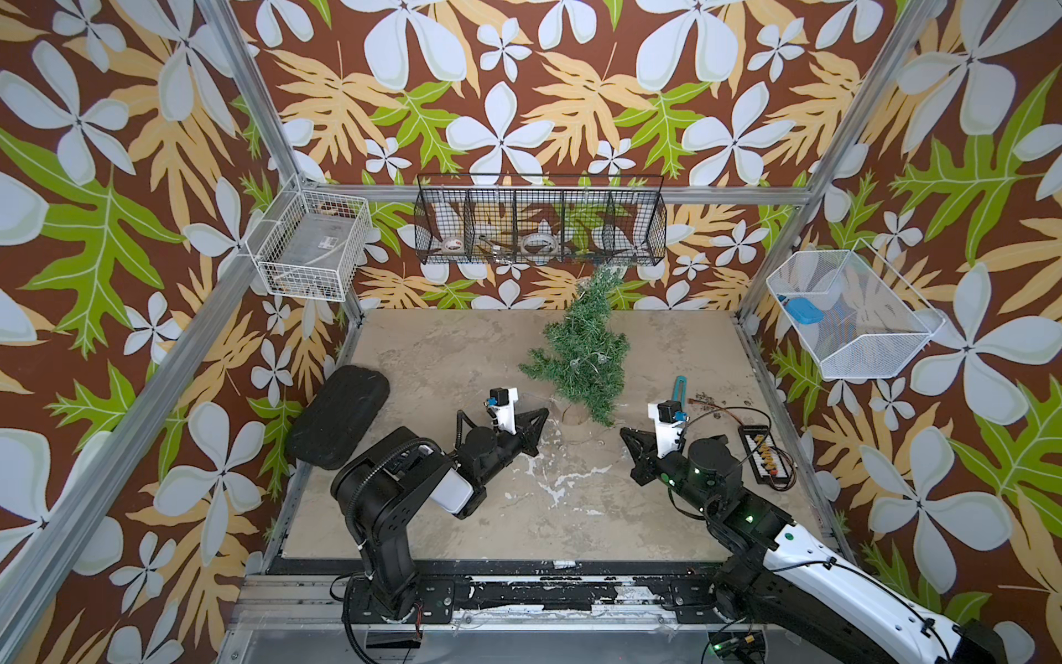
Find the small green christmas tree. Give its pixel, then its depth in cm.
(583, 362), 78.4 cm
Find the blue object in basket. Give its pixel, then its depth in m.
(802, 309), 0.881 m
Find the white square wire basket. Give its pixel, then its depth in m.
(312, 243), 0.875 m
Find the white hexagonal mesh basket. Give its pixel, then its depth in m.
(872, 322), 0.800 m
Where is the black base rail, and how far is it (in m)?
(655, 590), 0.772 m
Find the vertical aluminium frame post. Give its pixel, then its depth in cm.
(805, 211), 97.7 cm
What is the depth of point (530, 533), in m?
0.837
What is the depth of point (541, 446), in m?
0.961
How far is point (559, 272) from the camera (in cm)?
114.6
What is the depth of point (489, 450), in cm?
70.1
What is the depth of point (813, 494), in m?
0.922
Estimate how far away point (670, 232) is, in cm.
105.4
